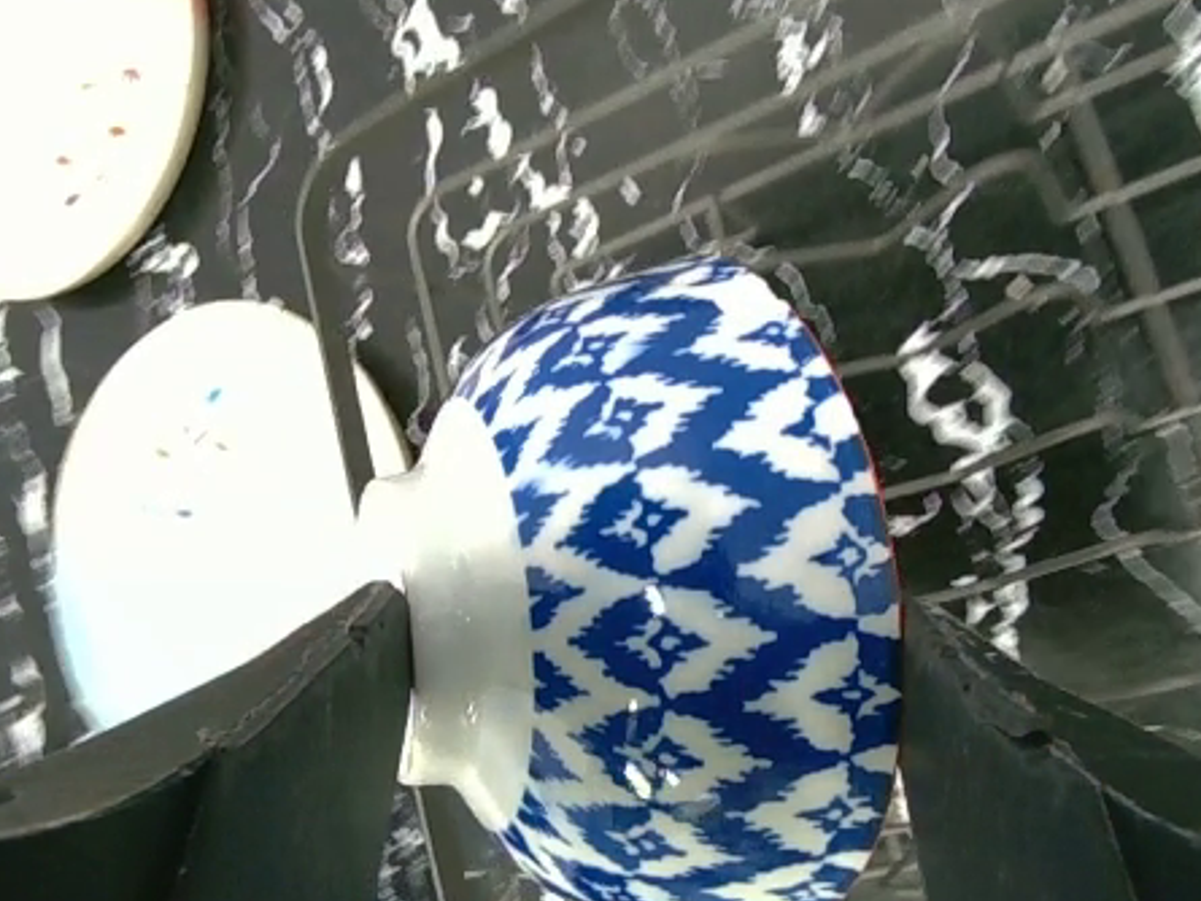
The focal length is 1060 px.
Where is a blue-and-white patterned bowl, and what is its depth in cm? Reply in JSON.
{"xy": [684, 756], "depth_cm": 13.2}
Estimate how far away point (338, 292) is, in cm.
42.4
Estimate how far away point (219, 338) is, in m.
0.437
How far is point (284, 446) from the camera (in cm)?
42.6
